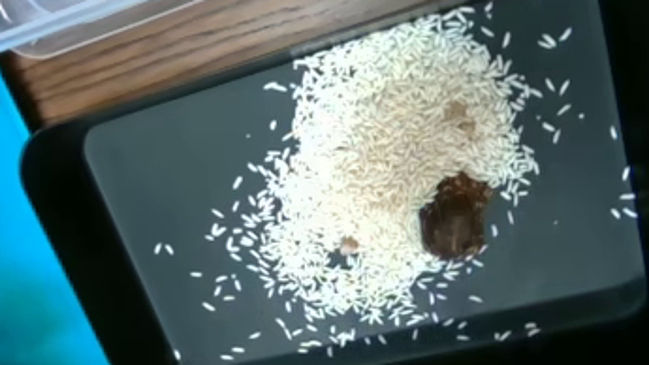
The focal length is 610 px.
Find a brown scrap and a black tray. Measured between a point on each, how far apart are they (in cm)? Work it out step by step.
Brown scrap: pixel (458, 213), depth ≈ 27.9 cm
Black tray: pixel (61, 189), depth ≈ 30.0 cm
Gap across the image ≈ 19.0 cm
Depth gap = 30.0 - 27.9 = 2.1 cm
Straight-line distance = √(gap across the image² + depth gap²) = √(19.0² + 2.1²) = 19.1 cm
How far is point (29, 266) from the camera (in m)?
0.34
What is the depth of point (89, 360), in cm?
35.6
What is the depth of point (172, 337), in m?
0.34
